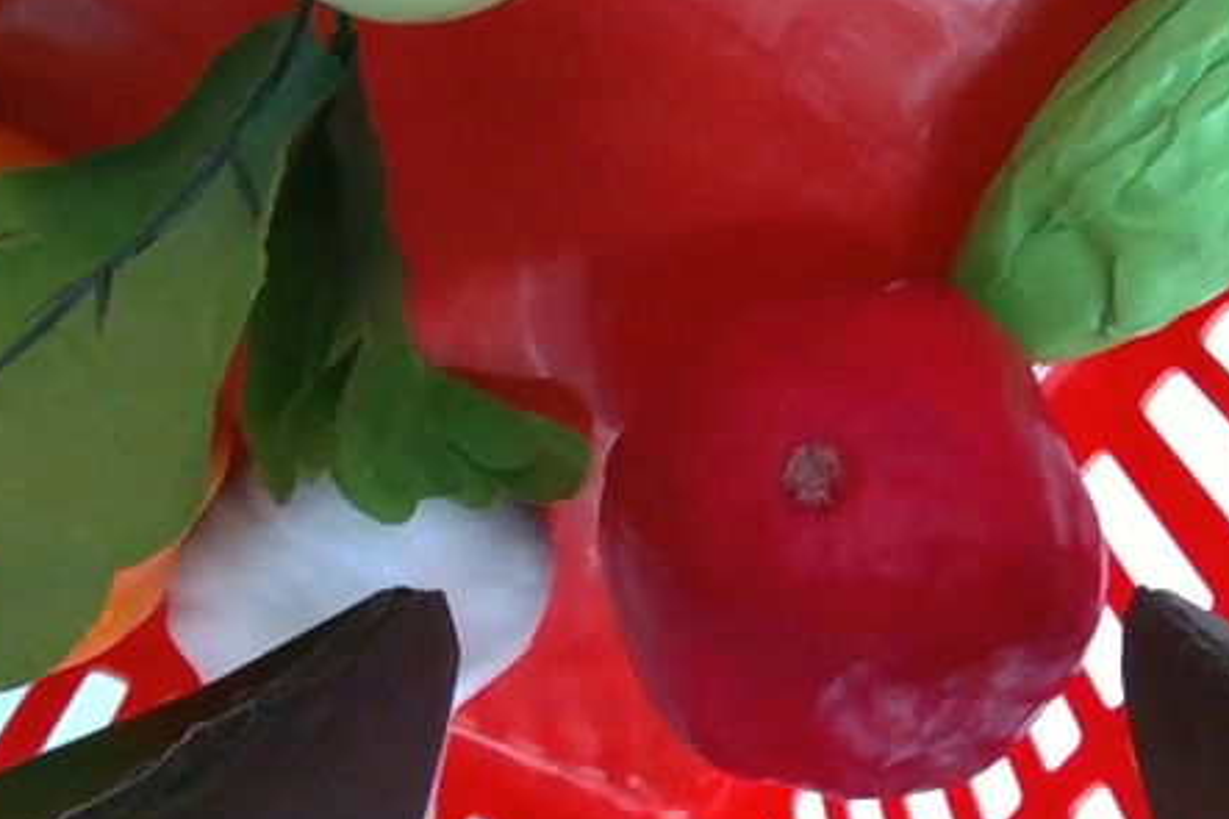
Q1. Cutting a strip off one side of this photo to lose the green leaf but keep the red fruit @ (836, 539), which side should I cut, right or left?
A1. left

Q2. If the green leaf drifted to the left in the image, would it gain clearance from the red fruit @ (836, 539)?
A2. yes

Q3. Going from the bottom of the image toward the top, which do you get to later: the green leaf or the red fruit @ (836, 539)?
A3. the green leaf

